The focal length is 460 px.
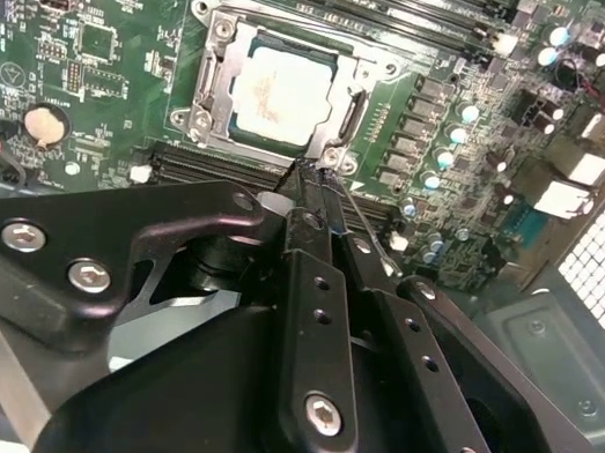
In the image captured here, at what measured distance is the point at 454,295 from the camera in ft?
0.987

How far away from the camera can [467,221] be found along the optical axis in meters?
0.275

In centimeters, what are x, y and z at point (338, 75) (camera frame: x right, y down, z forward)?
(1.7, -7.2, 21.7)

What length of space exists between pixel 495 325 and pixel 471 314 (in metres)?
0.034

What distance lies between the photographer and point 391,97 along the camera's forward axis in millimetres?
232

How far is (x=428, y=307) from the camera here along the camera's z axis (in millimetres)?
112

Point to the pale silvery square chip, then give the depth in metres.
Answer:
[281, 96], 0.221 metres

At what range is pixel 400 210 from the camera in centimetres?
26.4

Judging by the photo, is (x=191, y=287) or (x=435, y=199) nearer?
(x=191, y=287)

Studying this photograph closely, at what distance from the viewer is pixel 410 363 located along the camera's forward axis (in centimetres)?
8.2

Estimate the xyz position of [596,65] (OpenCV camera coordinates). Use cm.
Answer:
(13.5, -7.5, 21.6)

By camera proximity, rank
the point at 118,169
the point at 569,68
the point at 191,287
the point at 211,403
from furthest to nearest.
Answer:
the point at 118,169 > the point at 569,68 > the point at 191,287 > the point at 211,403

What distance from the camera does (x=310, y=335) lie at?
0.076 meters

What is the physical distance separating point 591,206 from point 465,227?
65 millimetres

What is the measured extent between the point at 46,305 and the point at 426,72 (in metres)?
0.208

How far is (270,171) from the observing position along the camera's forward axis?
25.1 cm

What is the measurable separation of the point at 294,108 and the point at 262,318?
15.9cm

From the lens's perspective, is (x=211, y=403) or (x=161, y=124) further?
(x=161, y=124)
